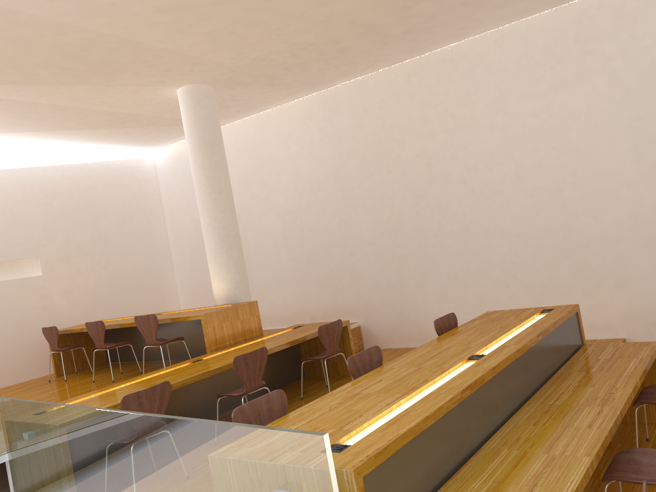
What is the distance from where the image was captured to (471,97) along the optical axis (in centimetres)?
632

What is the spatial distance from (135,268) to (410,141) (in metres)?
5.02

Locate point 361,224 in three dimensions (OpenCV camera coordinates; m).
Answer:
(0.44, -0.28, 7.36)

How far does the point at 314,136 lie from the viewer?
302 inches

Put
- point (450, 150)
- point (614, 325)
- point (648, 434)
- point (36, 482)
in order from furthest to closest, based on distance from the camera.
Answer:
1. point (450, 150)
2. point (614, 325)
3. point (648, 434)
4. point (36, 482)

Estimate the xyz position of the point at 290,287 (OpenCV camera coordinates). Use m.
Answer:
(-0.54, 0.61, 8.22)

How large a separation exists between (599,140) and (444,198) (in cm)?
174

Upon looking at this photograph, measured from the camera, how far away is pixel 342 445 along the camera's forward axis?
226 centimetres

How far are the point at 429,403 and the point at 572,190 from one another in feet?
13.1

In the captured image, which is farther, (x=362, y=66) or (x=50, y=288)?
(x=50, y=288)

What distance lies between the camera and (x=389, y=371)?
132 inches

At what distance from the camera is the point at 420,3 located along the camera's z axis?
5.22 m

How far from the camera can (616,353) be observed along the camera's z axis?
404 cm

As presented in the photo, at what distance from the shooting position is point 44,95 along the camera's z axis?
6.20 meters

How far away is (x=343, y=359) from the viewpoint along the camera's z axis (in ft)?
20.1

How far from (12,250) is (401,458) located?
284 inches

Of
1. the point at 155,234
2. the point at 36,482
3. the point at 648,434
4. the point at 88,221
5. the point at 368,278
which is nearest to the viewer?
the point at 36,482

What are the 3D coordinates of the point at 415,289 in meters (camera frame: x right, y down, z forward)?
(1.08, 0.54, 6.99)

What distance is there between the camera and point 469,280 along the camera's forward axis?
21.5 ft

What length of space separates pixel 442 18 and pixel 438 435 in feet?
14.6

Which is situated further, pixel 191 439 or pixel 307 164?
pixel 307 164

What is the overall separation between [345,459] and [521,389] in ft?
5.42
